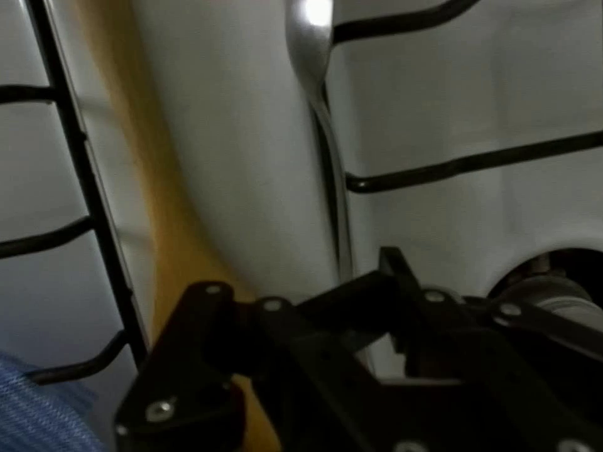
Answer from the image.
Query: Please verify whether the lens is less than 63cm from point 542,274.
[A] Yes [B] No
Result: A
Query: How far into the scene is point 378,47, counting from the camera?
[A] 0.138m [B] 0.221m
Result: B
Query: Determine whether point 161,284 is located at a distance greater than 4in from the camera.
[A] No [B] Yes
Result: B
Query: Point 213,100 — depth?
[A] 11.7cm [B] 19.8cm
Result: B
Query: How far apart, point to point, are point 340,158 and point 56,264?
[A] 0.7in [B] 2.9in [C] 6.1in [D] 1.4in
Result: C
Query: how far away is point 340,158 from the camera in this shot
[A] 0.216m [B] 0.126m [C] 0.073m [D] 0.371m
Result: A
